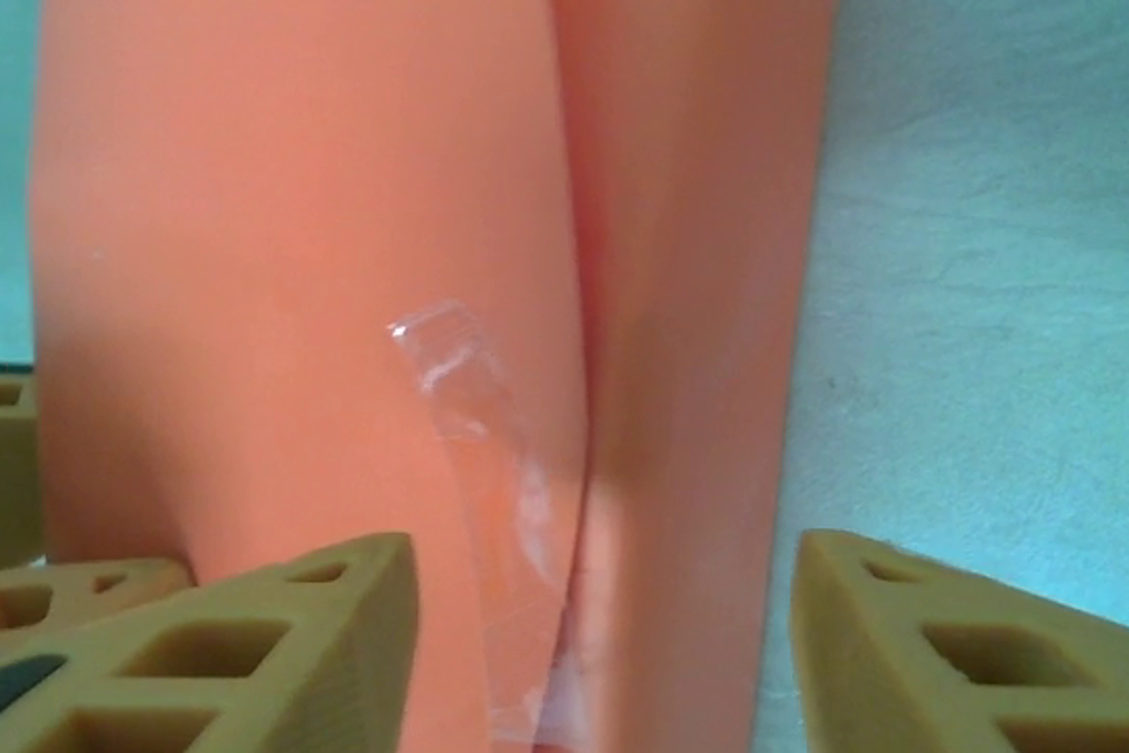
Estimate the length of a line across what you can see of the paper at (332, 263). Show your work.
Physical size ≈ 15.5 cm
Edge pixels: (34, 246), (798, 290)
Size in pixels = √((798 - 34)² + (290 - 246)²) = 765 px
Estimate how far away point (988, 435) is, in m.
0.147
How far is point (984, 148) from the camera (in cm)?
14.2
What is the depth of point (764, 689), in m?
0.176
